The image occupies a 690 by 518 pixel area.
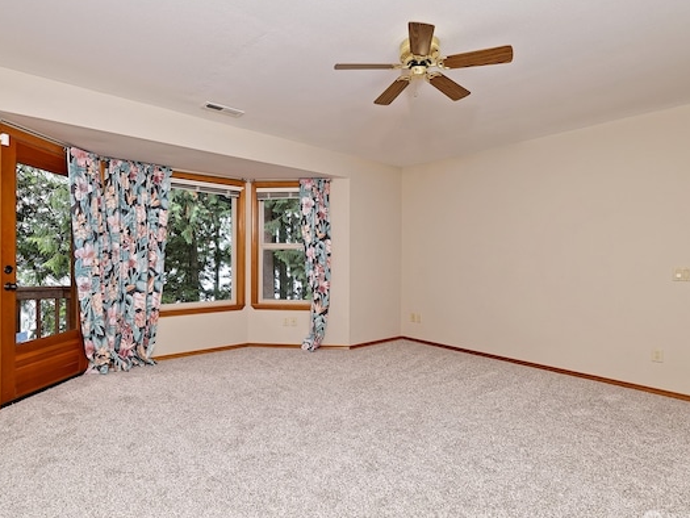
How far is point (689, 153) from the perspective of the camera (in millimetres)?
3522

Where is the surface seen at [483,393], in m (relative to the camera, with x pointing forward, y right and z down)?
(3.50, 1.15, 1.13)

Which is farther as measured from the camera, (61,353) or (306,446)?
(61,353)

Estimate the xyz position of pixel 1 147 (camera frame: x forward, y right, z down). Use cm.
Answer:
(282, -249, -81)

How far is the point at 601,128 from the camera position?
3963mm

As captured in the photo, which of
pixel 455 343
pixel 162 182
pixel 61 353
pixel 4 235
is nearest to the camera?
pixel 4 235

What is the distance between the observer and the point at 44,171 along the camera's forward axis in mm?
3306

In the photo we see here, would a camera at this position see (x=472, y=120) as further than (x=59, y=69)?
Yes

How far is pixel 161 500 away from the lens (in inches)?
72.2

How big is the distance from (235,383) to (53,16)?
288 cm

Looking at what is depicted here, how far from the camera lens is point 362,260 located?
518cm

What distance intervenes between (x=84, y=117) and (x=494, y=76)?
299 cm

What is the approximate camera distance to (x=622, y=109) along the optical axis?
3.59 metres

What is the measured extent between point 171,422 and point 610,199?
4.15 metres

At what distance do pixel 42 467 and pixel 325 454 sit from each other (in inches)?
59.5

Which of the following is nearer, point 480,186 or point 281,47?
point 281,47

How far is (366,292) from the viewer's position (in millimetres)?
5239

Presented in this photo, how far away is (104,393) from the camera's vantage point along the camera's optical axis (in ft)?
10.5

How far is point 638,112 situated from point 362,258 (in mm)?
3004

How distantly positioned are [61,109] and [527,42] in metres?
3.15

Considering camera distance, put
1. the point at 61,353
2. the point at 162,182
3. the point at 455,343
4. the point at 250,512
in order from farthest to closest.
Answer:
1. the point at 455,343
2. the point at 162,182
3. the point at 61,353
4. the point at 250,512

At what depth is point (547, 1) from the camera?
6.83 ft

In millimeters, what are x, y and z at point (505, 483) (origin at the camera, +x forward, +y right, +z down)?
(2098, 798, 1123)
